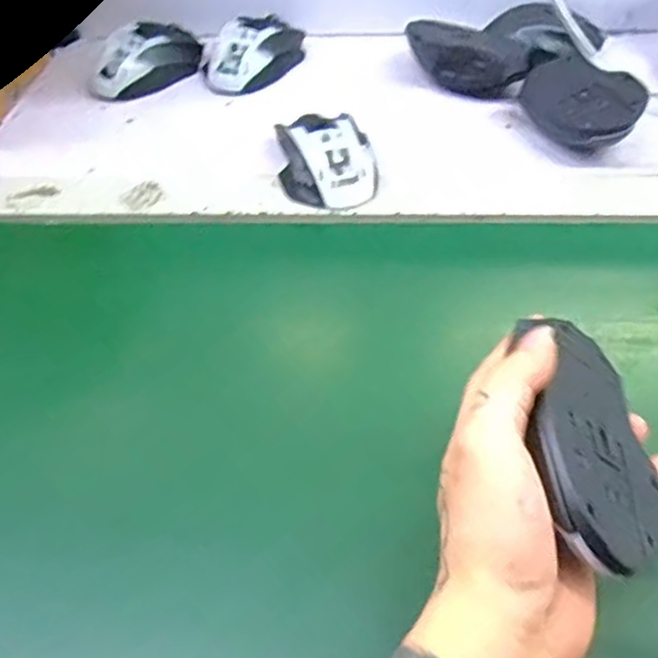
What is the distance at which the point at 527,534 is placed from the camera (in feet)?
0.803

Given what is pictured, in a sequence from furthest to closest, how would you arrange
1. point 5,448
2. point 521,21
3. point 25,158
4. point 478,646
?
1. point 521,21
2. point 25,158
3. point 5,448
4. point 478,646

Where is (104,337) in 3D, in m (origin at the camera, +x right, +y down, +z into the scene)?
(-0.175, 0.006, 0.542)

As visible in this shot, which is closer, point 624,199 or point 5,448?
point 5,448

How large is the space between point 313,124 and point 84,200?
0.620ft

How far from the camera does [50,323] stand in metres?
0.522

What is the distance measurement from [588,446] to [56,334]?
15.61 inches

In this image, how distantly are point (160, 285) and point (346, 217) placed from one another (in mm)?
163

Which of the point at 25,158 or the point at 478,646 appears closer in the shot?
the point at 478,646

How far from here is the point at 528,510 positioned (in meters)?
0.246

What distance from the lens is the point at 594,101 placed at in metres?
0.543

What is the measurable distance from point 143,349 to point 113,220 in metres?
0.104

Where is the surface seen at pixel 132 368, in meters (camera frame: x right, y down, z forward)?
(-0.156, 0.031, 0.550)

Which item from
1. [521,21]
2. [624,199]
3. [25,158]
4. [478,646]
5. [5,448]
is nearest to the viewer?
[478,646]

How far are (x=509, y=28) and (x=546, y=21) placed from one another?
1.28 inches

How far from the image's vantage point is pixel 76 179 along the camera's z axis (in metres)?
0.565

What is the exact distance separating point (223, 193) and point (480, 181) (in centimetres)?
20.7

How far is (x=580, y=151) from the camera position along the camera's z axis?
0.553m

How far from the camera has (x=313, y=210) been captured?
1.703ft

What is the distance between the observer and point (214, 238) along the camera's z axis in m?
0.566

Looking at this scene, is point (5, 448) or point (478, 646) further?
point (5, 448)

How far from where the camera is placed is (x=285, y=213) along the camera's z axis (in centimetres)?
52.0

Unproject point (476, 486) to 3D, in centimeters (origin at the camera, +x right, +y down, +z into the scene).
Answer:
(5.3, 5.7, 25.0)
